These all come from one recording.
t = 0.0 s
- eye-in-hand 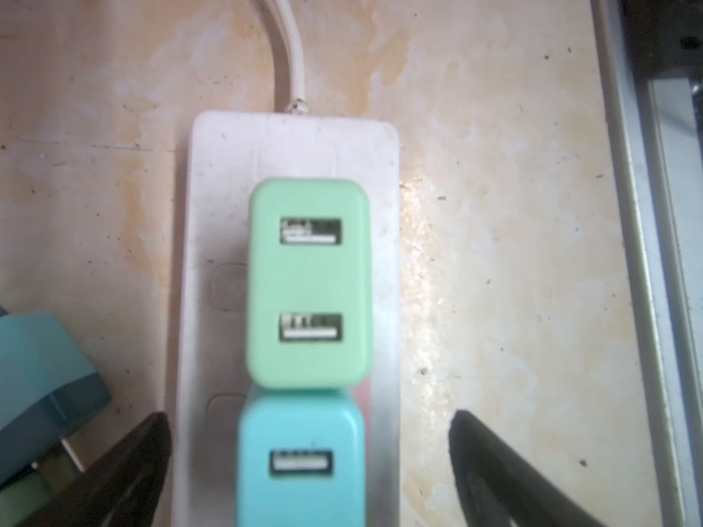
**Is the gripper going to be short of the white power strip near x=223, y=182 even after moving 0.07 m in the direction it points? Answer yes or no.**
No.

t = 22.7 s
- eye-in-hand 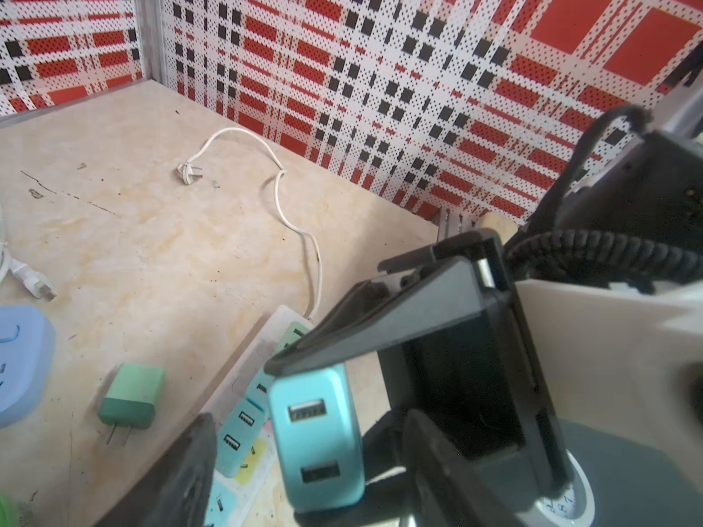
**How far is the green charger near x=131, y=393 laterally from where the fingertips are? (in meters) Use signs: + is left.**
+0.156

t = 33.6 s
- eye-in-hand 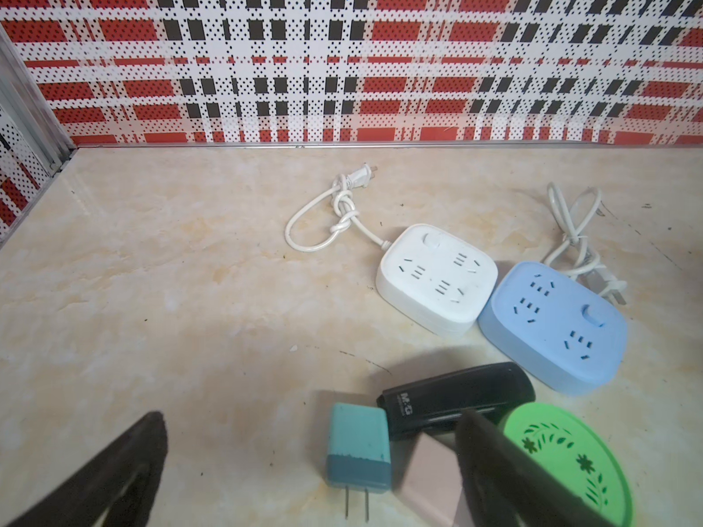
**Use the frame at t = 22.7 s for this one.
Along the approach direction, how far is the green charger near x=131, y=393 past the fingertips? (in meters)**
0.125

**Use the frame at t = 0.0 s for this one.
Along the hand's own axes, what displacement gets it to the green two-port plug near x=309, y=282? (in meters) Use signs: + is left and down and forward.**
(+0.000, -0.056, -0.009)

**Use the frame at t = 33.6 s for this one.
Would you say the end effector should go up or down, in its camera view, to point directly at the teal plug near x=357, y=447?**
down

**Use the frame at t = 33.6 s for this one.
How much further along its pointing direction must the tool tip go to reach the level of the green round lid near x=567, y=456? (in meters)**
0.046

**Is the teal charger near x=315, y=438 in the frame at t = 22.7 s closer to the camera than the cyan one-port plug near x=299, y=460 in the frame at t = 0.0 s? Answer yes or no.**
No.

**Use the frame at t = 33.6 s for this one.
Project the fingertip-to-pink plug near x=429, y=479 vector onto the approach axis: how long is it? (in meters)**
0.047

